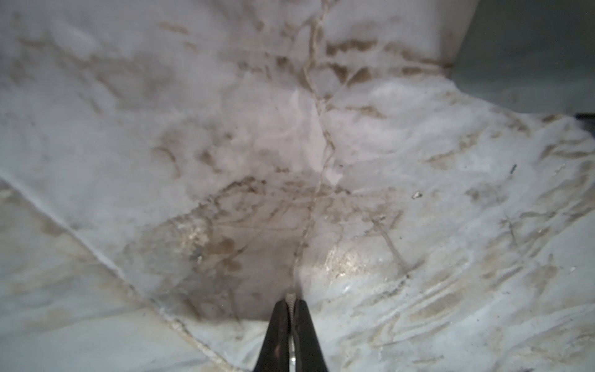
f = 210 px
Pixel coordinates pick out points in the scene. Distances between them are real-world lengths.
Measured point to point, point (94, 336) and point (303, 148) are 11.8 cm apart.
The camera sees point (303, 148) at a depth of 7.6 cm.
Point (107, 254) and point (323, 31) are 10.8 cm apart.
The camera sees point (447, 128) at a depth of 7.9 cm.
